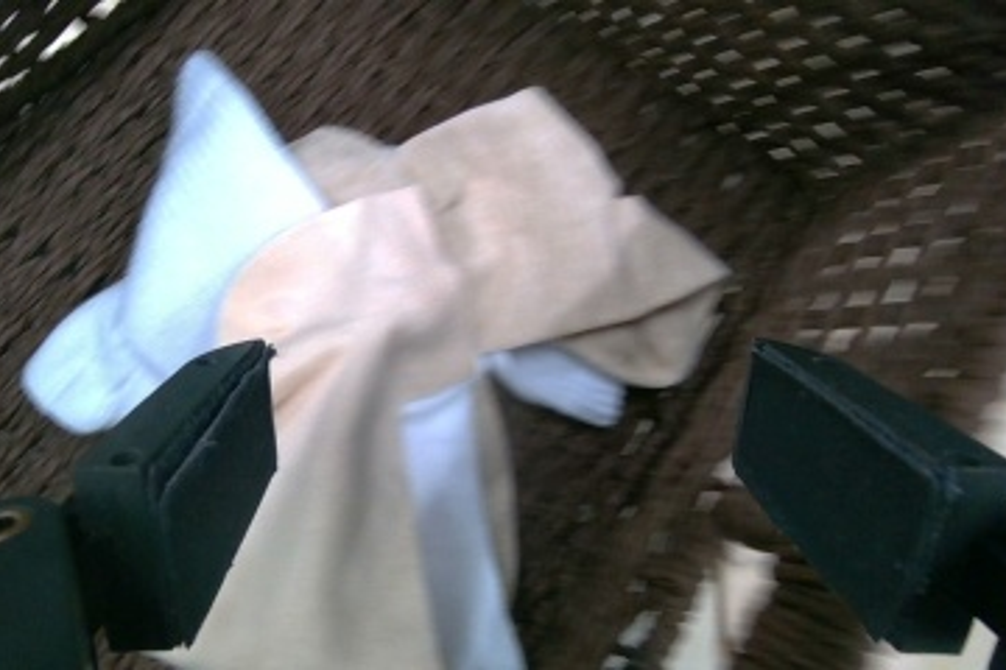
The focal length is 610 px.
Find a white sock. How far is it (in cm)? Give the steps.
Position in the image: (546, 375)
Edge pixels: (487, 354), (622, 402)
Size in pixels = √((622 - 487)² + (402 - 354)²) = 143 px
Actual size ≈ 4.8 cm
Depth = focal length · actual size / size in pixels = 610 · 4.8 / 143 = 20.5 cm
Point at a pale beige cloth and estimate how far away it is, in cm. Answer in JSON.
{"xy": [482, 252], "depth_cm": 20.2}
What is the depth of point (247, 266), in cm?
17.5
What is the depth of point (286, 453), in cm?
14.7
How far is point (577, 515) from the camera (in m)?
0.20
